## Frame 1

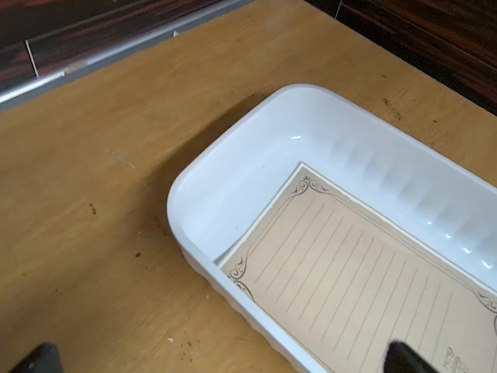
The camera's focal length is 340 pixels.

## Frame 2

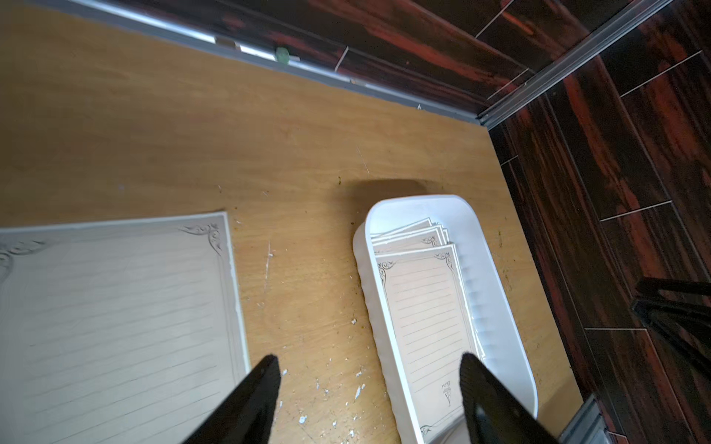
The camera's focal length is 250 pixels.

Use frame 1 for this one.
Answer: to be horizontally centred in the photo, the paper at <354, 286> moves left.
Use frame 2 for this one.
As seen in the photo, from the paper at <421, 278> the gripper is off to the left.
